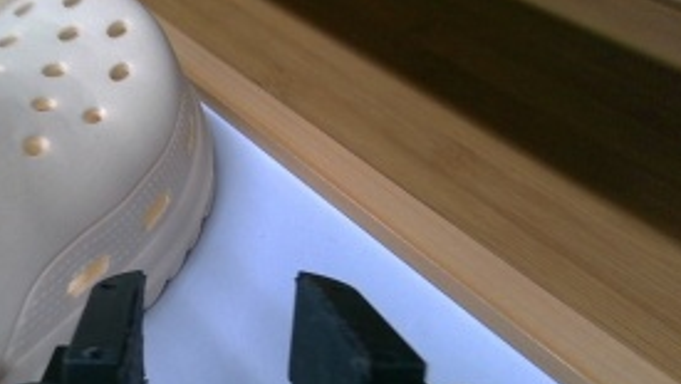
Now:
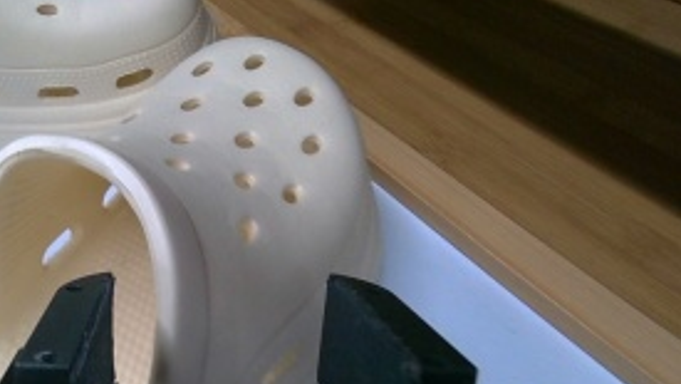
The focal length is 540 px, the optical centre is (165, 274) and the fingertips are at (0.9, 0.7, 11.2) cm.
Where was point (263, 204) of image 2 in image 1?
[59, 124]
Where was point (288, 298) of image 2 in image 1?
[87, 208]
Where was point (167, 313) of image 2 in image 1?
out of view
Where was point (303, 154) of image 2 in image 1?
[110, 81]
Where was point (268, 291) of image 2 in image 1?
[59, 200]
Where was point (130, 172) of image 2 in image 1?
out of view
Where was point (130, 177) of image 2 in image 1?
out of view
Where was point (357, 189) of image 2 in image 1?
[167, 110]
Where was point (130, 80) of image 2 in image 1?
out of view
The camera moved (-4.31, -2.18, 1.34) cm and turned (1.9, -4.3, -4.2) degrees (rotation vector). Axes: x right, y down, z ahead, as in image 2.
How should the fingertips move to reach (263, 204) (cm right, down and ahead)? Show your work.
In image 1: (59, 124)
Lens distortion: small
Corrected for the turn = (59, 124) rotated by (-1.9, 4.3, 4.2) degrees = (112, 139)
Parallax in x = 112 - 263 = -151 px
Pixels from centre = 112 - 165 = -53 px
Depth = (focal length × move right - pixels from centre × move ahead) / parallax = (540 × (-4.31) - (-53) × 1.34) / (-151) = (-2327.4 - (-71.02)) / (-151) = -2256.38 / (-151) = 14.9 cm
Right of the camera = (x - centre x) × depth / focal length = (263 - 165) × 14.9 / 540 = 2.7 cm
Down from the camera = (y - centre y) × depth / focal length = (204 - 274) × 14.9 / 540 = -1.9 cm
Offset = (right, down, depth) - fingertips = (2.7, -1.9, 14.9) - (0.9, 0.7, 11.2) = (1.8, -2.6, 3.7) cm
Between the fingers? no
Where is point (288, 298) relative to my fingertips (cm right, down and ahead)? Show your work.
In image 1: (87, 208)
Lens distortion: small
Corrected for the turn = (87, 208) rotated by (-1.9, 4.3, 4.2) degrees = (132, 223)
Parallax in x = 132 - 288 = -156 px
Pixels from centre = 132 - 165 = -33 px
Depth = (focal length × move right - pixels from centre × move ahead) / parallax = (540 × (-4.31) - (-33) × 1.34) / (-156) = (-2327.4 - (-44.22)) / (-156) = -2283.18 / (-156) = 14.6 cm
Right of the camera = (x - centre x) × depth / focal length = (288 - 165) × 14.6 / 540 = 3.3 cm
Down from the camera = (y - centre y) × depth / focal length = (298 - 274) × 14.6 / 540 = 0.6 cm
Offset = (right, down, depth) - fingertips = (3.3, 0.6, 14.6) - (0.9, 0.7, 11.2) = (2.4, -0.1, 3.4) cm
Between the fingers? no
